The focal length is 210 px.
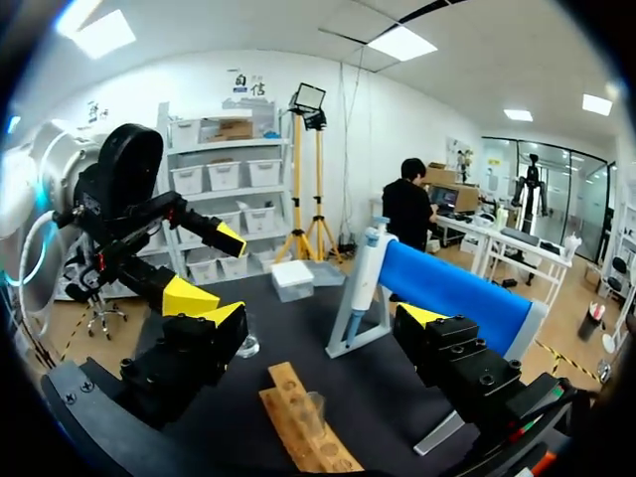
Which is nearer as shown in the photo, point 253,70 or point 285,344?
point 285,344

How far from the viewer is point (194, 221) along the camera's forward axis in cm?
19.4

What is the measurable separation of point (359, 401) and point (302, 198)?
89.02 inches

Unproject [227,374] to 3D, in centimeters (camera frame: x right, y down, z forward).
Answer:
(-19.4, 28.9, 32.2)

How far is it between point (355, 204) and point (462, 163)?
9.993 ft

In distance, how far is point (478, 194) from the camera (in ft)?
9.210

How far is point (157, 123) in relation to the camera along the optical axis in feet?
3.824

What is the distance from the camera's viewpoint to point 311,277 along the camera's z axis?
59.1 centimetres

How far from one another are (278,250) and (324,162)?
1.193 m

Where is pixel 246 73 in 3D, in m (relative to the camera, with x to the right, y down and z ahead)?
(-0.845, -1.782, 1.741)

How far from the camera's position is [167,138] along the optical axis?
4.130 feet

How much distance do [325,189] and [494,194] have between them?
12.885 feet

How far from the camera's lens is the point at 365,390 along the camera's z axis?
0.990 ft

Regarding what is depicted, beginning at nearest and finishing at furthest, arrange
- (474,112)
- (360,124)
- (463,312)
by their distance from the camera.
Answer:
(463,312) → (360,124) → (474,112)

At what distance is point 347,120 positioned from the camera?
243.3 cm

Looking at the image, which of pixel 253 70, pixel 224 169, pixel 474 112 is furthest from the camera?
pixel 474 112

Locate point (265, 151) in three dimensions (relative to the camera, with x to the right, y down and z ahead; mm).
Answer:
(-601, -856, 2065)

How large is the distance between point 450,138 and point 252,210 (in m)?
4.005

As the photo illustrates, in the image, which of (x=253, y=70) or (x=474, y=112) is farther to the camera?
(x=474, y=112)

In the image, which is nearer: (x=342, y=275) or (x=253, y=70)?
(x=342, y=275)

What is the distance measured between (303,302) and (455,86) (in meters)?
3.782

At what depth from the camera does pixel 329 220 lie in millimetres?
2671

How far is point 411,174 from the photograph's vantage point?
1566 millimetres
